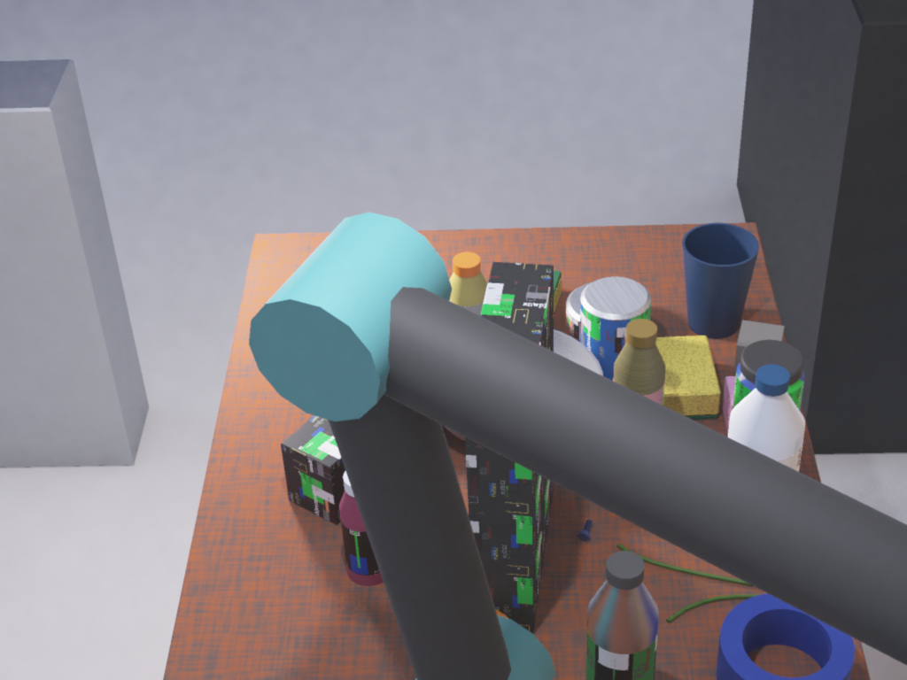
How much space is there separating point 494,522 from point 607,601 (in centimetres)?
13.5

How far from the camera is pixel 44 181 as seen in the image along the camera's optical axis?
2.276 m

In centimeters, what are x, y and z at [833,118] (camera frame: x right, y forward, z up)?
(57.3, 228.2, 33.4)

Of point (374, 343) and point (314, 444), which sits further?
point (314, 444)

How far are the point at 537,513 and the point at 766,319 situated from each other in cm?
51.7

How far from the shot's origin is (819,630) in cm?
132.4

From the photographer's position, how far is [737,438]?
1398mm

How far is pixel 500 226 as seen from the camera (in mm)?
3176

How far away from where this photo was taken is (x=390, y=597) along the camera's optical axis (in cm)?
110.8

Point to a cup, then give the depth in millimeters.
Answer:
(717, 283), 1649 millimeters

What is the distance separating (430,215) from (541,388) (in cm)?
232.1

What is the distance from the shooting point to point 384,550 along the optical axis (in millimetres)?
1065

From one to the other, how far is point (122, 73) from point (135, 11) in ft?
1.103

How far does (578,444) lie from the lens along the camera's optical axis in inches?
35.63

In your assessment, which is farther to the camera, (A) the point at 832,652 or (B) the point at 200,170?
(B) the point at 200,170

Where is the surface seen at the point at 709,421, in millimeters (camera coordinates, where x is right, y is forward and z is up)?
(270, 1601, -86)

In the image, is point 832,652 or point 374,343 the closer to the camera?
point 374,343

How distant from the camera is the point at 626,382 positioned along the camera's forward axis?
1.489m
